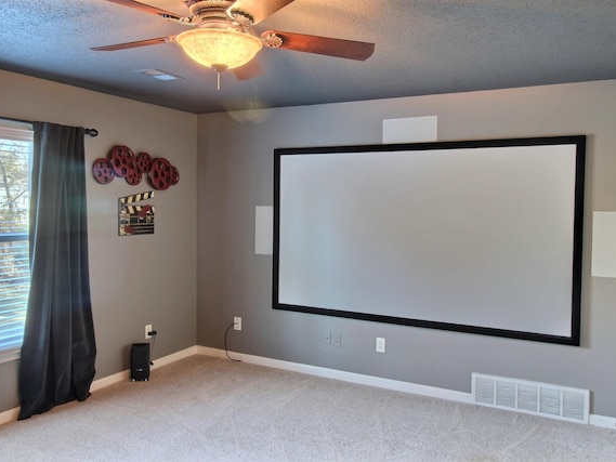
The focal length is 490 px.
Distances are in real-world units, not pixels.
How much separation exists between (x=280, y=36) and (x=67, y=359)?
295 cm

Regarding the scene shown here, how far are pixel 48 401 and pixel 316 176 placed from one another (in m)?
2.73

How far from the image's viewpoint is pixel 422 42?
262 centimetres

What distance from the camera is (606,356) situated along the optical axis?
11.2 ft

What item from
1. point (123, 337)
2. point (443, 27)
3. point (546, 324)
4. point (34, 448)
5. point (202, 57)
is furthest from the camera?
point (123, 337)

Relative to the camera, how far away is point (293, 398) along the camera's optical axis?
3841mm

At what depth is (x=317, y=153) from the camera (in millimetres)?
4314

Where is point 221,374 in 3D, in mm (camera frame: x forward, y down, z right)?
(4345, 1284, -773)

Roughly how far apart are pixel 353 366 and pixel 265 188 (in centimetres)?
179

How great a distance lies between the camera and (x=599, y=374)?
3.44 metres

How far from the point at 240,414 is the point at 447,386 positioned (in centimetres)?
164

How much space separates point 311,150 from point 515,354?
2333mm

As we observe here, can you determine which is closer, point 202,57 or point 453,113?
point 202,57

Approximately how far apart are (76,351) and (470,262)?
10.2ft

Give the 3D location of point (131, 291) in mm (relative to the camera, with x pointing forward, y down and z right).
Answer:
(4267, 533, -1551)

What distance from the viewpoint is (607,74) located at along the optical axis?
3218 millimetres

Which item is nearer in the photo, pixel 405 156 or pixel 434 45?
pixel 434 45

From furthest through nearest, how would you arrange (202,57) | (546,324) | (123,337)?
(123,337) → (546,324) → (202,57)

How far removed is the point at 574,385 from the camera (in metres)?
3.50

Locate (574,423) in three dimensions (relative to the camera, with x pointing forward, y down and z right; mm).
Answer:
(3469, 1358, 1877)

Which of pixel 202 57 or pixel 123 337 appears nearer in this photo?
pixel 202 57

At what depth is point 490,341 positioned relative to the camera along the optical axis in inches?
147

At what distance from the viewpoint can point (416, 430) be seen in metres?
3.33
